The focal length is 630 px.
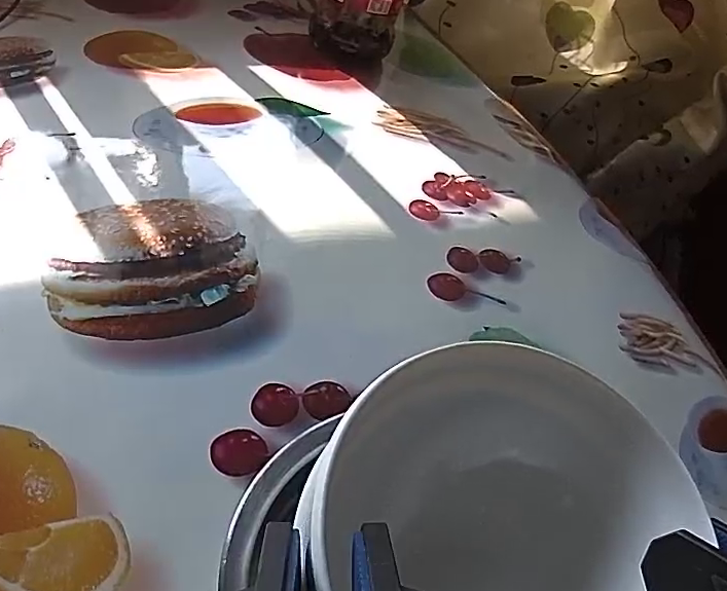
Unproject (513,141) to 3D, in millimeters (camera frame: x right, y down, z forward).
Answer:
(109, -114, 443)

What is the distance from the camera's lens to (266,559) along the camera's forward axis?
0.335 feet

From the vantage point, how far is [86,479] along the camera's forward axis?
190mm

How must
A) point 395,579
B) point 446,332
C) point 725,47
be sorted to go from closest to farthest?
1. point 395,579
2. point 446,332
3. point 725,47

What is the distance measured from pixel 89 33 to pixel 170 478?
13.53 inches

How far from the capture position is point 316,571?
10.9cm

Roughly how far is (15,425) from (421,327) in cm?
17.7

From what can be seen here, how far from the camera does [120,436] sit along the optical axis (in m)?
0.20

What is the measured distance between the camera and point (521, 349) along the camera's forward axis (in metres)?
0.16

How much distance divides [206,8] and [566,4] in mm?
331

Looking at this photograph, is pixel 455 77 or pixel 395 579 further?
pixel 455 77

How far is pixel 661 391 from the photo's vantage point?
1.020 ft

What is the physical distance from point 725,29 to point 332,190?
53.3 cm

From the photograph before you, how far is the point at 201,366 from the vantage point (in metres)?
0.24

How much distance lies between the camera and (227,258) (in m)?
0.28

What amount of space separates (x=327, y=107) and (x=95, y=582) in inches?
12.49

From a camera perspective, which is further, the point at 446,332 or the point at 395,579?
the point at 446,332

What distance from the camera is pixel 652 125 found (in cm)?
62.9

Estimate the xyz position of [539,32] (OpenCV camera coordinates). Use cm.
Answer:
(17.4, -26.3, 56.9)

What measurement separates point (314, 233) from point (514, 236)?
4.86 inches

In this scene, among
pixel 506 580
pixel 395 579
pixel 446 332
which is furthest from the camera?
pixel 446 332

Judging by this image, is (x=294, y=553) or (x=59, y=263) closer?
(x=294, y=553)

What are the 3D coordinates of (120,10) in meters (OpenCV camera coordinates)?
(-0.183, -0.229, 0.433)
